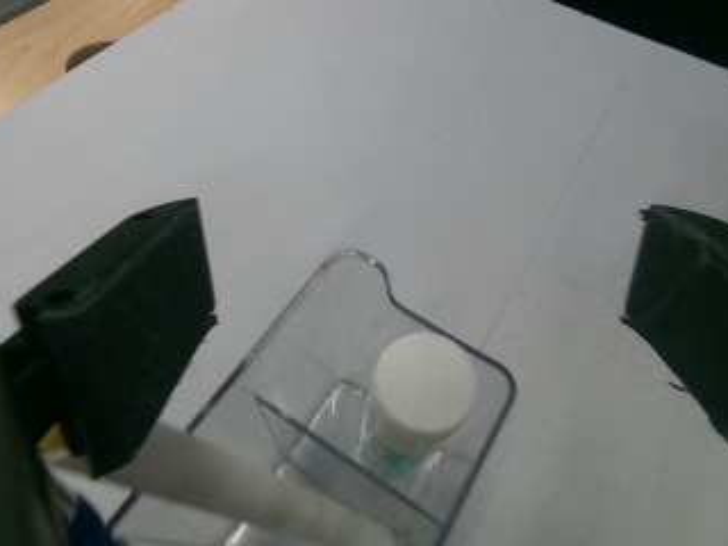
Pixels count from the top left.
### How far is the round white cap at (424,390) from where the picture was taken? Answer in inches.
~4.7 inches.

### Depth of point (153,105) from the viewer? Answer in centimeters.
~30.4 centimeters.

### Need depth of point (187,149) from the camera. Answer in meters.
~0.288 meters.

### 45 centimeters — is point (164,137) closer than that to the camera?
Yep.

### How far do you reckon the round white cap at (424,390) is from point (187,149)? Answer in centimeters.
~22.7 centimeters.

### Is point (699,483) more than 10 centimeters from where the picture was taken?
Yep.

